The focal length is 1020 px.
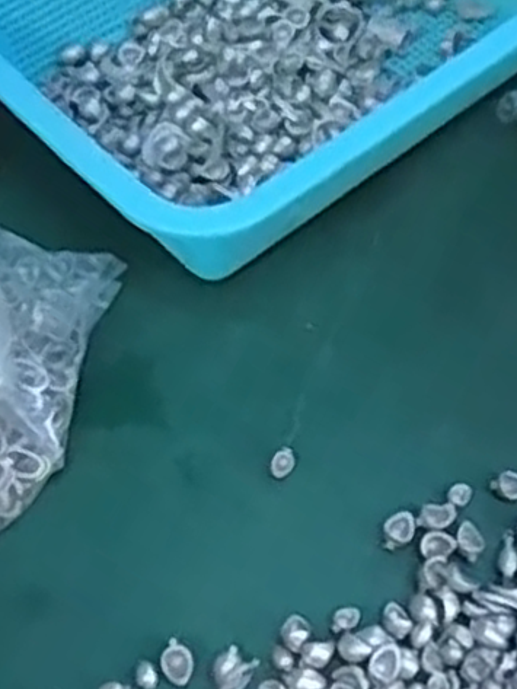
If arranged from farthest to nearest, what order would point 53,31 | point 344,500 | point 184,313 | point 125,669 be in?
point 53,31 → point 184,313 → point 344,500 → point 125,669

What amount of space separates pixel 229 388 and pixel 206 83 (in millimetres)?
144

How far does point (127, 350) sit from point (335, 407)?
84 mm

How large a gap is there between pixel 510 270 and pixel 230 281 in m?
0.114

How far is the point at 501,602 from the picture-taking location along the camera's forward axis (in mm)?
338

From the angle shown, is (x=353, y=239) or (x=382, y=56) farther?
(x=382, y=56)

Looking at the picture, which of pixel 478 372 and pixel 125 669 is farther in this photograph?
pixel 478 372

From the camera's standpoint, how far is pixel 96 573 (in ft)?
1.150

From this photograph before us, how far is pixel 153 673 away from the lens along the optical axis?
33.0 centimetres

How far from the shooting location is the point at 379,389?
39.0 centimetres

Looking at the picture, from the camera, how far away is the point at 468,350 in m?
0.396

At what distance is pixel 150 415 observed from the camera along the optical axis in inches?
15.20

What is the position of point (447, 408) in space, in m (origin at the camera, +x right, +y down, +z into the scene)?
(0.072, 0.024, 0.383)

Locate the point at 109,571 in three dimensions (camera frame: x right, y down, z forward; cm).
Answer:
(-5.1, 7.9, 35.2)

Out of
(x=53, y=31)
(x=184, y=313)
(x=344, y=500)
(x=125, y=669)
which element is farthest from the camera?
(x=53, y=31)

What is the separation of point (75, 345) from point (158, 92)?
5.14 inches

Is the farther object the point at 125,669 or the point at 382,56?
the point at 382,56

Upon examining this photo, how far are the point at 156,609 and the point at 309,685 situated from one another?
58 millimetres

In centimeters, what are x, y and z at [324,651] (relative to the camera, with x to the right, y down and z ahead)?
(2.1, 10.0, 33.0)

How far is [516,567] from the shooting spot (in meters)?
0.345

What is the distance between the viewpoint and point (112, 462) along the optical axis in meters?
0.376

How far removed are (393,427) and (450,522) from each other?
0.143 ft

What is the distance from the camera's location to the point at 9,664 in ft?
1.094
